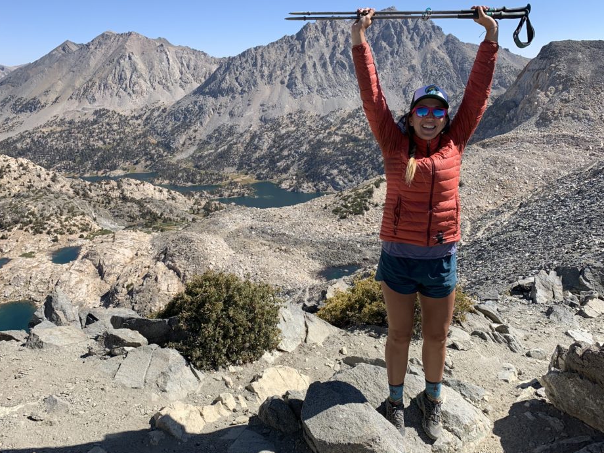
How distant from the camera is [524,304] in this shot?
11503 millimetres

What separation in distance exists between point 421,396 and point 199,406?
3.43m

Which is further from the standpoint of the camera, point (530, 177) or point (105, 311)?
point (530, 177)

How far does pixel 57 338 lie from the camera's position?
836 cm

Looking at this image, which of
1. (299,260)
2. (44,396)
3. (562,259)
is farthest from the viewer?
(299,260)

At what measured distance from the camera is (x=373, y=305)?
9457 millimetres

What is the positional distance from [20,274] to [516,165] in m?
51.6

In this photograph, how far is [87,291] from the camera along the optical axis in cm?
3300

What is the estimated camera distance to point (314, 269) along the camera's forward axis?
1440 inches

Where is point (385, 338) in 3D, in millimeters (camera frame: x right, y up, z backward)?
(1813, -2438, -8972)

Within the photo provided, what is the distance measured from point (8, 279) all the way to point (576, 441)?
44400 mm

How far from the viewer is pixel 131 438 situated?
5458 millimetres

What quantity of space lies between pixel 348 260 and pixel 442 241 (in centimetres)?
3328

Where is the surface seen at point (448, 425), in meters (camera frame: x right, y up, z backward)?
(1.79, -2.43, -5.04)

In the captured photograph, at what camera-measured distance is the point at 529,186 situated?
42.5 metres

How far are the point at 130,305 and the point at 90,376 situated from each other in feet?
75.5

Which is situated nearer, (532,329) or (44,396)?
(44,396)

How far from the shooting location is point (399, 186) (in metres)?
4.10

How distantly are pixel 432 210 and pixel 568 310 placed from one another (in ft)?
28.5

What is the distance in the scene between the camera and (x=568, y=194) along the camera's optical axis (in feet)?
83.9

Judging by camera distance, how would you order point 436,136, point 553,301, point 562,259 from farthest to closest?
point 562,259
point 553,301
point 436,136

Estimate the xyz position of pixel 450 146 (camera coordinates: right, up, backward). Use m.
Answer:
(1.51, 0.81, -4.16)

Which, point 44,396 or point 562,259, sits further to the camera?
point 562,259
